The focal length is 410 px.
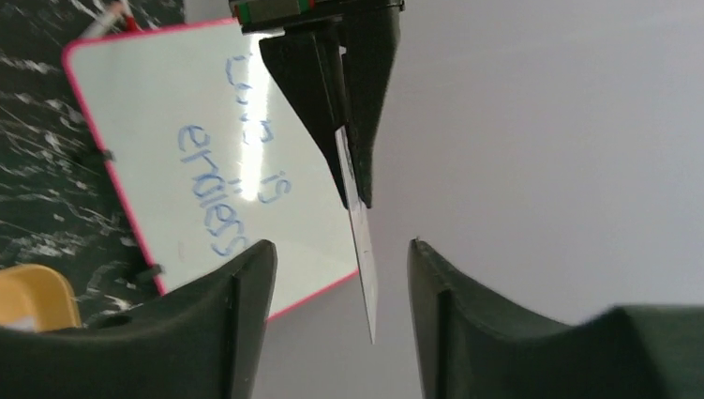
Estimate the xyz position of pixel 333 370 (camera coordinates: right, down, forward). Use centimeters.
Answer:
(-3.1, 28.6, 68.1)

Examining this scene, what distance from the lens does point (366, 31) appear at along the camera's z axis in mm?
154

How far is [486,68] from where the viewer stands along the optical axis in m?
0.647

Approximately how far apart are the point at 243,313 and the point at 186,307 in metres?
0.027

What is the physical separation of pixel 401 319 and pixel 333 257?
153mm

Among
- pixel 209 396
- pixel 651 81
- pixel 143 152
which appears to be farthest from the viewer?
pixel 651 81

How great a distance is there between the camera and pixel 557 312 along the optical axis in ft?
2.023

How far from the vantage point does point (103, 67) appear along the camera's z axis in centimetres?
45.5

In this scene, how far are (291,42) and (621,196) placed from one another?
0.620 meters

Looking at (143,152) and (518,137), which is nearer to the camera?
(143,152)

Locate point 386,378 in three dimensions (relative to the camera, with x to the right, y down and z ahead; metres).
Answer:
(0.057, 0.293, 0.663)

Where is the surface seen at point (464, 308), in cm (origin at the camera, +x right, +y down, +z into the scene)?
(2.2, 2.1, 8.0)

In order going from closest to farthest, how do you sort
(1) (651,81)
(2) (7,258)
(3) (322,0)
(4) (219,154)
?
1. (3) (322,0)
2. (2) (7,258)
3. (4) (219,154)
4. (1) (651,81)

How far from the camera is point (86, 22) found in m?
0.504

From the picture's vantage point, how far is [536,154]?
62.9 centimetres

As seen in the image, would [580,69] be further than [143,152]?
Yes

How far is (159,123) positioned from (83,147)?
0.086m

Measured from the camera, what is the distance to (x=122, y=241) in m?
0.507

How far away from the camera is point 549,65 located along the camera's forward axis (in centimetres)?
62.5

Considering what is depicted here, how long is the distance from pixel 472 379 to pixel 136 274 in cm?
53.4

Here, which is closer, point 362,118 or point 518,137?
point 362,118

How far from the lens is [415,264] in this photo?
12.9cm

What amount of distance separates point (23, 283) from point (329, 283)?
39.2 cm
